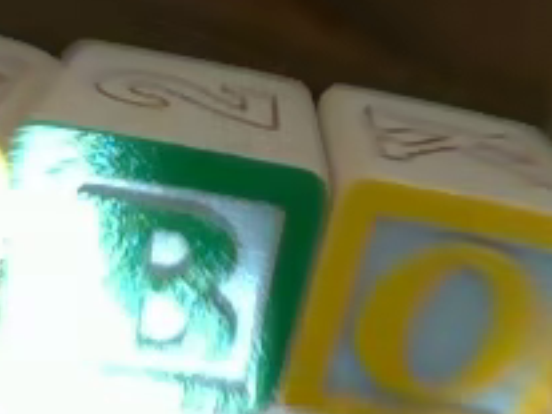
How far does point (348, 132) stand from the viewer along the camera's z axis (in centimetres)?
9.5

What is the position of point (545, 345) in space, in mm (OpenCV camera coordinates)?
(28, 15, 90)

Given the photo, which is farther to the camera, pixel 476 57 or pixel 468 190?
pixel 476 57

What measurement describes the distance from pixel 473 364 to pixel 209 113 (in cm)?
3.8

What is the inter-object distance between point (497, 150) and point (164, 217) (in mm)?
40

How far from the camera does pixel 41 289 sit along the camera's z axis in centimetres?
8.7

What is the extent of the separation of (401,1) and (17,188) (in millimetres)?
51

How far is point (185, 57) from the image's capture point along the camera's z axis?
108 millimetres

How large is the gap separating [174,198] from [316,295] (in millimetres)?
17

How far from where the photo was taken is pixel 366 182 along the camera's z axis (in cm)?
8.3

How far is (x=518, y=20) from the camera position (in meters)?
0.11

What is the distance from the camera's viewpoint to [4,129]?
83 mm

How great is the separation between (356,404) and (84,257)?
0.108 ft

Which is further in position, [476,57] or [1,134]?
[476,57]

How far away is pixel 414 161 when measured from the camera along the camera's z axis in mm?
89

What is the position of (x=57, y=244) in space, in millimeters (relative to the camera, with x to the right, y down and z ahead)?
(-21, 4, 85)

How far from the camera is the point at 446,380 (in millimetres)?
92

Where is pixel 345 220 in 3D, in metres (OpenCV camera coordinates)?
(0.007, 0.001, 0.084)

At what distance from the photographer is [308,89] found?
110 mm
